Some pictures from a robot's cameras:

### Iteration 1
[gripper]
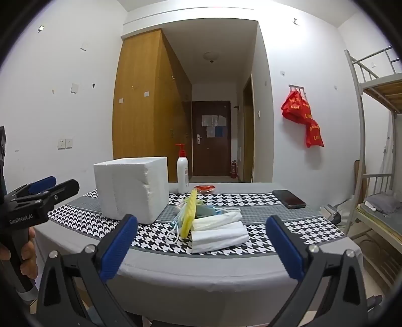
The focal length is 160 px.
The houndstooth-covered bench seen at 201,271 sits 0.2 m from the camera.

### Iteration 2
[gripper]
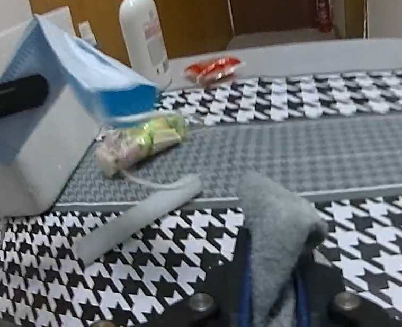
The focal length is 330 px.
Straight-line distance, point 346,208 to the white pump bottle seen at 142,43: 0.3 m.
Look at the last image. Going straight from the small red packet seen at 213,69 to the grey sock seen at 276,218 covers 0.4 m.
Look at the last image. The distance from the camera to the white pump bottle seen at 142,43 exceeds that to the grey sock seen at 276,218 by 0.3 m.
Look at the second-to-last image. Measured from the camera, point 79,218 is 0.4 m away.
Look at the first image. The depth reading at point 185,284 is 0.2 m.
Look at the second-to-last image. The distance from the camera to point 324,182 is 1.4 m.
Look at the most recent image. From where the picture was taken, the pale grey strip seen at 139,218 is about 0.2 m away.
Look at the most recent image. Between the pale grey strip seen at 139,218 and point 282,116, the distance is 0.2 m.
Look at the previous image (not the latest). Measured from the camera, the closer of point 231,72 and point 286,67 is point 286,67.
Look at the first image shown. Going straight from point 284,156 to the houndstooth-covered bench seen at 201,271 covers 1.5 m.
